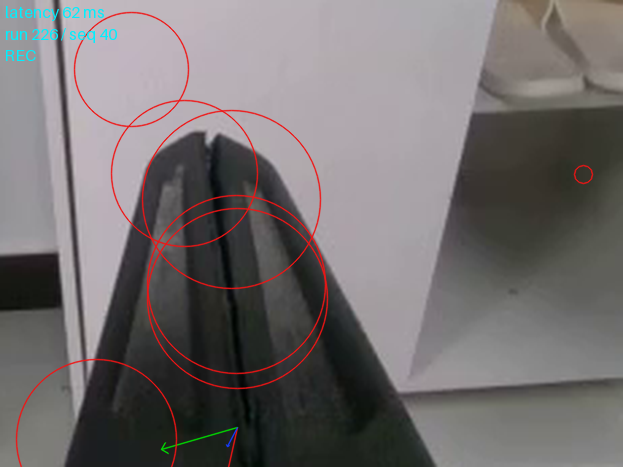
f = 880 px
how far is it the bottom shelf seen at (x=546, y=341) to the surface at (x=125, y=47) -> 42.9 cm
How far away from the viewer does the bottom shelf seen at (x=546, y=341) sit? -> 73.1 cm
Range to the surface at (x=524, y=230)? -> 82.4 cm
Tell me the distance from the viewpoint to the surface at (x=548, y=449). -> 77.9 cm
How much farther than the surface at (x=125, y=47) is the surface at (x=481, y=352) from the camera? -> 25.5 cm
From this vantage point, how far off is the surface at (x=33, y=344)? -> 83.1 cm
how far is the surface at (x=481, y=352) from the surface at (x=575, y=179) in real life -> 24.3 cm
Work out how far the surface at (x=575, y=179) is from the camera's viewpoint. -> 87.5 cm
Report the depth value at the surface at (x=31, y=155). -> 77.1 cm
